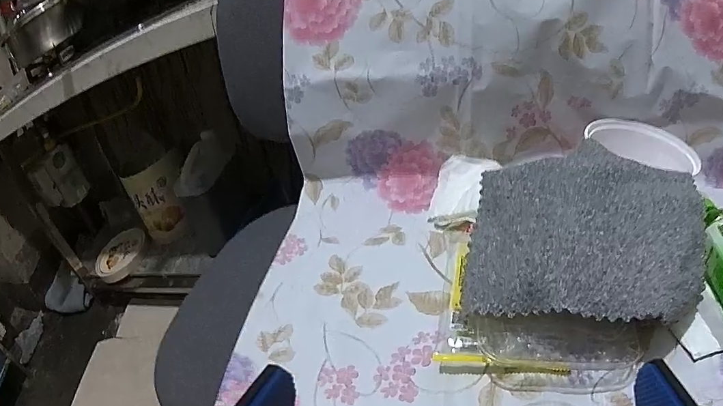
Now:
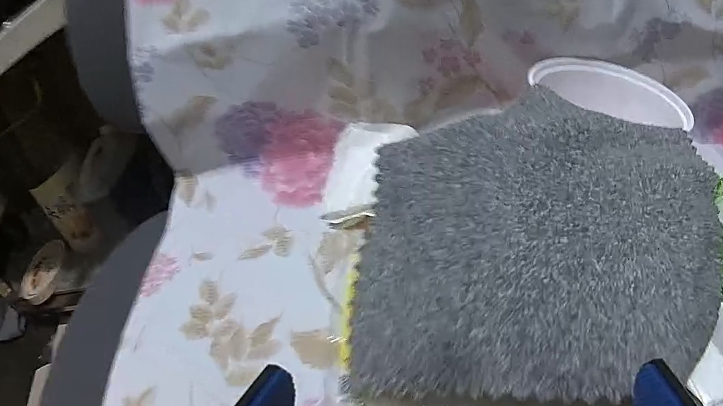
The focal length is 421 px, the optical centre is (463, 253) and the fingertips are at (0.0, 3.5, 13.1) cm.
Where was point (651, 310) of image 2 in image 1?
[651, 274]
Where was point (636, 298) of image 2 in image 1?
[642, 267]
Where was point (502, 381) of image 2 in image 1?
[562, 302]
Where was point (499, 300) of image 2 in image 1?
[562, 261]
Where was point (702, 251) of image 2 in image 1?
[688, 247]
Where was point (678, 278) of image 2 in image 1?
[670, 259]
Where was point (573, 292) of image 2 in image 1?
[605, 260]
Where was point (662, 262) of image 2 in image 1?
[661, 249]
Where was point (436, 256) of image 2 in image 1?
[523, 238]
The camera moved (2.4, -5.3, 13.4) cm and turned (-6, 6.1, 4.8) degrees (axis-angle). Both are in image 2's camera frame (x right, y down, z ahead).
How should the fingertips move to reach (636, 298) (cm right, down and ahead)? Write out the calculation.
Same point in image 1: (642, 267)
Lens distortion: small
With the camera's turn undone = (642, 267) rotated by (6, -6.1, -4.8) degrees = (590, 210)
Parallax in y = 210 - 298 = -88 px
Pixels from centre = 210 - 253 = -43 px
Depth = (focal length * move down - pixels from centre * move ahead) / parallax = (421 * (-5.3) - (-43) * 13.4) / (-88) = (-2231.3 - (-576.2)) / (-88) = -1655.1 / (-88) = 18.8 cm
Right of the camera ~ 8.3 cm
Down from the camera ~ 2.2 cm
Offset = (right, down, depth) - fingertips = (8.3, 2.2, 18.8) - (0.0, 3.5, 13.1) = (8.3, -1.3, 5.7) cm
Between the fingers? no
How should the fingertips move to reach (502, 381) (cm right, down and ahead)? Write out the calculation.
Same point in image 1: (562, 302)
Lens distortion: small
With the camera's turn undone = (562, 302) rotated by (6, -6.1, -4.8) degrees = (517, 251)
Parallax in y = 251 - 381 = -130 px
Pixels from centre = 251 - 253 = -2 px
Depth = (focal length * move down - pixels from centre * move ahead) / parallax = (421 * (-5.3) - (-2) * 13.4) / (-130) = (-2231.3 - (-26.8)) / (-130) = -2204.5 / (-130) = 17.0 cm
Right of the camera ~ 1.7 cm
Down from the camera ~ 5.3 cm
Offset = (right, down, depth) - fingertips = (1.7, 5.3, 17.0) - (0.0, 3.5, 13.1) = (1.7, 1.8, 3.9) cm
Between the fingers? no
